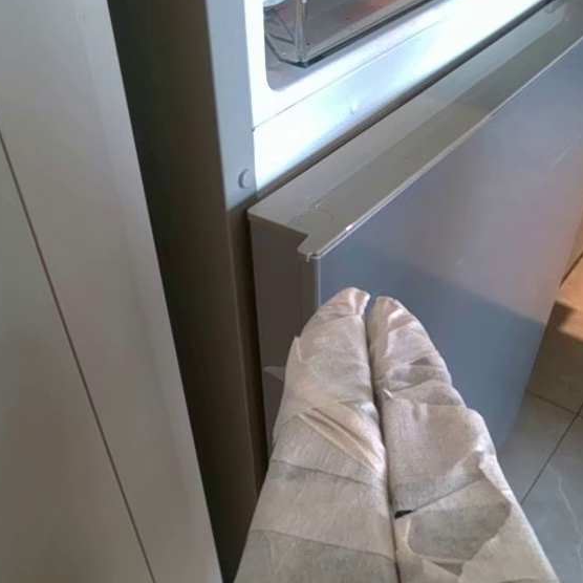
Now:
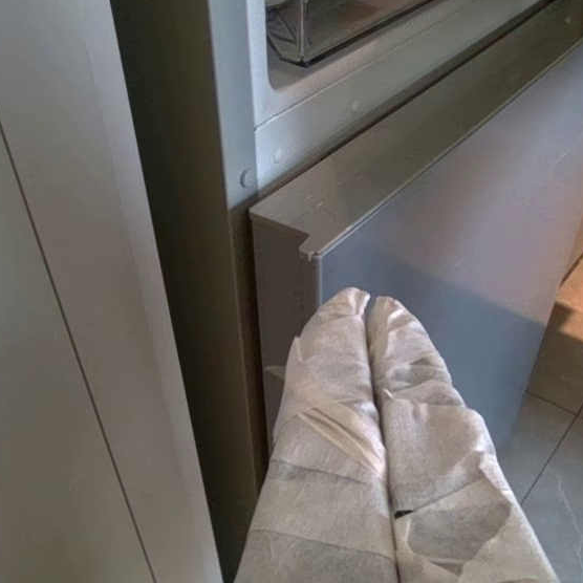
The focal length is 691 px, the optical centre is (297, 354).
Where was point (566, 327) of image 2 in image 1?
[566, 326]
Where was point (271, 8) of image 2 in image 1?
[269, 9]
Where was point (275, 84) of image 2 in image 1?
[273, 85]
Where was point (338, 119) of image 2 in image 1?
[336, 119]
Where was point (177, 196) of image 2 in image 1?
[176, 197]
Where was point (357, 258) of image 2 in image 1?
[355, 258]
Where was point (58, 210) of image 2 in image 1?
[56, 211]
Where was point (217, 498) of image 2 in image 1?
[217, 499]
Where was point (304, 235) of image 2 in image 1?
[303, 236]
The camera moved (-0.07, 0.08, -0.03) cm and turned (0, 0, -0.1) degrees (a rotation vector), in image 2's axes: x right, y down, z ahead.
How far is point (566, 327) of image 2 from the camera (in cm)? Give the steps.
Same point in image 1: (566, 326)
Lens distortion: small
Without the rotation = (566, 326) rotated by (0, 0, 0.1) degrees = (566, 326)
Disparity in y = 326 - 327 = -1 px, too small to triangulate
Depth by eye ~ 145.5 cm
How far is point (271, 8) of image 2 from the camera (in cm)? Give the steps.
Same point in image 1: (269, 9)
Lens distortion: small
Without the rotation = (269, 9) rotated by (0, 0, 0.1) degrees = (270, 9)
Disparity in x = 270 - 271 = -1 px, too small to triangulate
Depth by eye ~ 37.4 cm
